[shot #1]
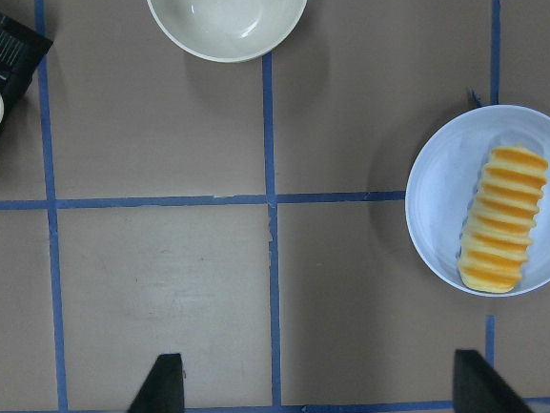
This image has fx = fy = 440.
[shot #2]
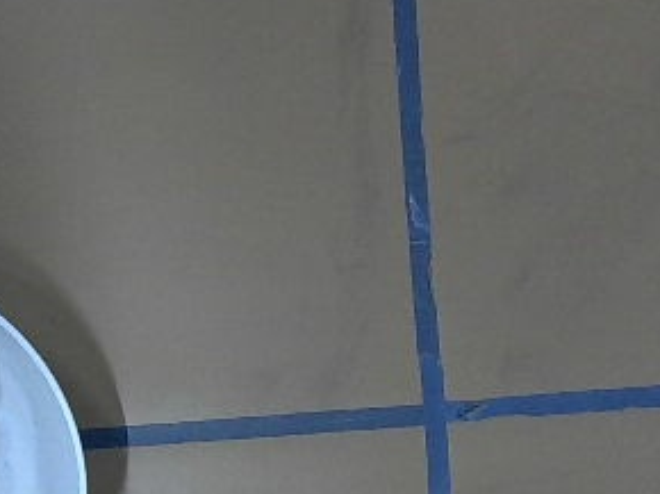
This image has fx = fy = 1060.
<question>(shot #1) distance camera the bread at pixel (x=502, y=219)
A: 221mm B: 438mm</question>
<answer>B</answer>
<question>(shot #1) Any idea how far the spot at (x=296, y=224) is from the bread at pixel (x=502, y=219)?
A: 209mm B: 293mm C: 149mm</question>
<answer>A</answer>
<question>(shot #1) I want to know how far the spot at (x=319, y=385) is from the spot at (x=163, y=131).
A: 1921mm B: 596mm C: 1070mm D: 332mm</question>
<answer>D</answer>
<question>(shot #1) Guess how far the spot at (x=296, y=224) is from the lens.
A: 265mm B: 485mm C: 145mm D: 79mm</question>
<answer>B</answer>
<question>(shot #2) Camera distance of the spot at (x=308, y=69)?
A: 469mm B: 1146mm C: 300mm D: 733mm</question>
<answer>A</answer>
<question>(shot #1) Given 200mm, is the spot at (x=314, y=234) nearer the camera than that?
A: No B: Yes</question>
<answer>A</answer>
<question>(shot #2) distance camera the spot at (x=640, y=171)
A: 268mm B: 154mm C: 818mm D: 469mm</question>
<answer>D</answer>
